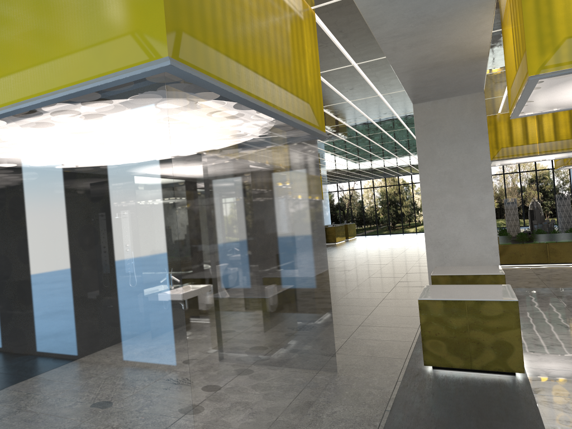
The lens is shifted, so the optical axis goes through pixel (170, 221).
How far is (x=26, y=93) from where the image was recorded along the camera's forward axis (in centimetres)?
463

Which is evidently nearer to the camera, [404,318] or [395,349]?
[395,349]

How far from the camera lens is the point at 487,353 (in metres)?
7.05

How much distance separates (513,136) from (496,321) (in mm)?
14607

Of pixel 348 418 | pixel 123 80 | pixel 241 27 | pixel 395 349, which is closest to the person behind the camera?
pixel 123 80

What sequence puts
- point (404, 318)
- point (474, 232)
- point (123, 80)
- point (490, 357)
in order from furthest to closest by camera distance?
point (474, 232), point (404, 318), point (490, 357), point (123, 80)

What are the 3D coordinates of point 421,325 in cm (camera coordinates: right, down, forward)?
(395, 163, 750)

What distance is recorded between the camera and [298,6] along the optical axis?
706 centimetres

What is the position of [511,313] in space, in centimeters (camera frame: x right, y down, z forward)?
(492, 132, 688)

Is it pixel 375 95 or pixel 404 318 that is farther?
pixel 375 95

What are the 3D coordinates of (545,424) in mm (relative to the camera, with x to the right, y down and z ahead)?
(4279, 2320, 5447)

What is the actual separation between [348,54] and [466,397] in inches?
276

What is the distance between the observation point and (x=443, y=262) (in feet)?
41.3

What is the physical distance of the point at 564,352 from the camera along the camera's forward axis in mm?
7884

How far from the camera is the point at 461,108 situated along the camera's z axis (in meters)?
12.3

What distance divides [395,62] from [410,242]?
30.7 m

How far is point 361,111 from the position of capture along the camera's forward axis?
16.0m

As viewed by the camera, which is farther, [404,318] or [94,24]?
[404,318]

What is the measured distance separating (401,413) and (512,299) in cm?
252

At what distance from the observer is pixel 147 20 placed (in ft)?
12.7

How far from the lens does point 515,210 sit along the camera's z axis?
20272 millimetres

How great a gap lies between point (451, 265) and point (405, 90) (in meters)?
4.79

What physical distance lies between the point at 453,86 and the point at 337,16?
5024 millimetres
